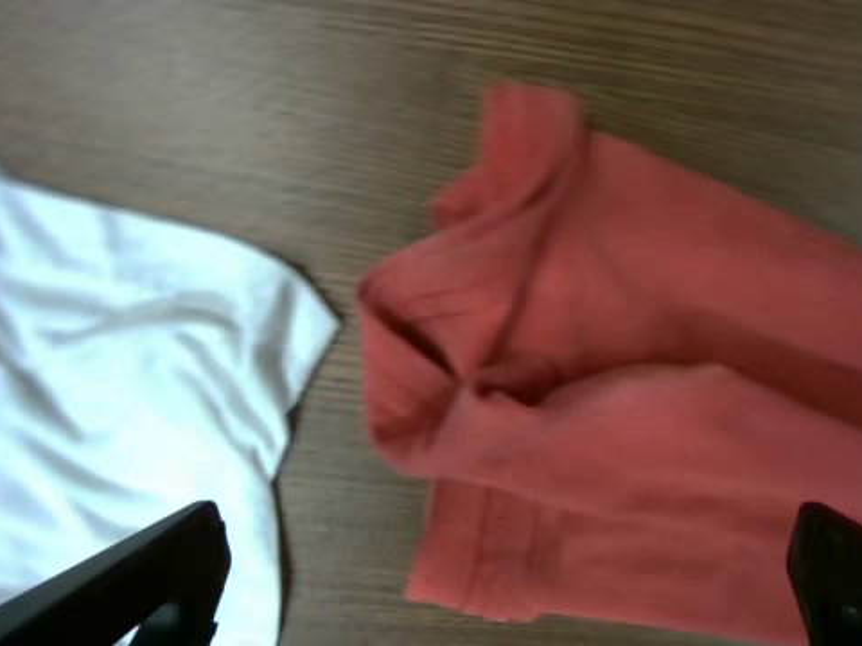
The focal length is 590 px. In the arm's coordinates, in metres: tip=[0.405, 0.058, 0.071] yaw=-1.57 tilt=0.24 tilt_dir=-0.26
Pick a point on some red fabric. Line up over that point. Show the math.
Red fabric: pixel (658, 368)
Spot straight below the gripper: (493, 387)
Gap right in the image ≈ 0.049 m
Gap up in the image ≈ 0.003 m
Image right, in the arm's axes = (cos(yaw), sin(yaw)) = (cos(-1.57), sin(-1.57)) = (0.001, -1.000)
Image up, in the arm's axes = (-sin(yaw), cos(yaw)) = (1.000, 0.001)
Move = gap right × image right + gap up × image up = 0.049 × (0.001, -1.000) + 0.003 × (1.000, 0.001) = (0.003, -0.049) m
Goal = tip + move = (0.405, 0.058) + (0.003, -0.049) = (0.408, 0.009) m
Length of the move = √(0.003² + (-0.049)²) = 0.049 m
Already lined up (within 0.02 m)? 0.049 ≥ 0.02, so no
